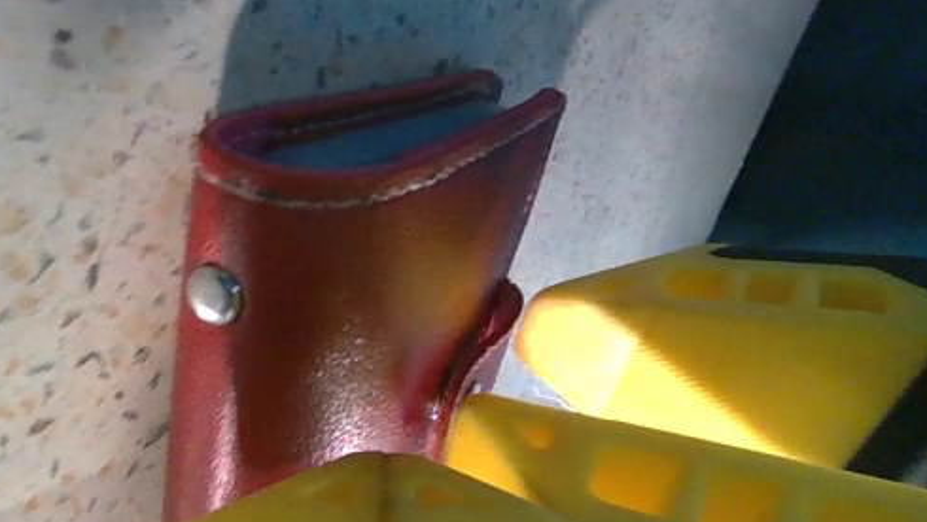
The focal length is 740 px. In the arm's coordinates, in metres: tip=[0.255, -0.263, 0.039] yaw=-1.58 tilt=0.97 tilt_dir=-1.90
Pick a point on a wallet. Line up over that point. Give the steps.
Wallet: pixel (349, 301)
Where the gripper would land: (333, 461)
Offset right in the picture ≈ 0.007 m
Offset up in the picture ≈ 0.024 m
Picture right, in the arm's axes = (cos(yaw), sin(yaw)) = (cos(-1.58), sin(-1.58)) = (-0.009, -1.000)
Picture up, in the arm's axes = (-sin(yaw), cos(yaw)) = (1.000, -0.009)
Move = offset right · picture right + offset up · picture up = 0.007 · (-0.009, -1.000) + 0.024 · (1.000, -0.009) = (0.024, -0.007) m
Target = tip + move = (0.255, -0.263) + (0.024, -0.007) = (0.279, -0.270) m
Distance to move = √(0.024² + (-0.007)²) = 0.025 m
Lined up before moving (within 0.02 m)? 0.025 ≥ 0.02, so no
